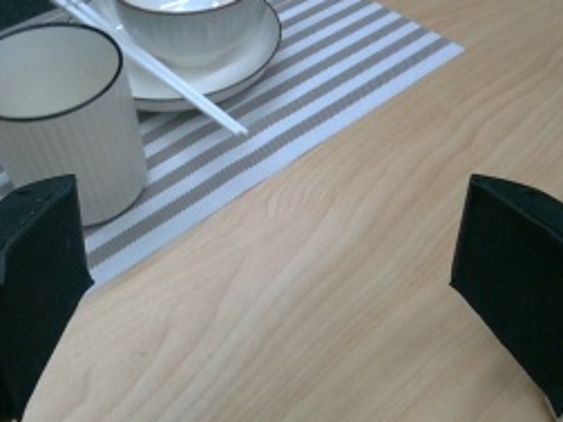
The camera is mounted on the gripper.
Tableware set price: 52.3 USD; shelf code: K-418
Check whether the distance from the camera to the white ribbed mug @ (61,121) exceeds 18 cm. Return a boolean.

true

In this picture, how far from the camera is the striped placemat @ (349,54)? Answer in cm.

43.2 cm

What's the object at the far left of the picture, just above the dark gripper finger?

A white ribbed cup with a dark rim

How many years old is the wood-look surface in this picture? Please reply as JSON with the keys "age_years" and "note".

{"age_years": null, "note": "The photo can't show how old the surface is."}

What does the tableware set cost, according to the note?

The tableware set costs 52.3 USD.

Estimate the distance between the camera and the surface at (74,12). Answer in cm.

39.7 cm

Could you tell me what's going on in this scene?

A light wood-look surface holds a grey and white striped placemat, with a ribbed white cup, a bowl on a plate and white chopsticks set on it. Two dark gripper fingers reach in from the left and right edges, with nothing held between them.

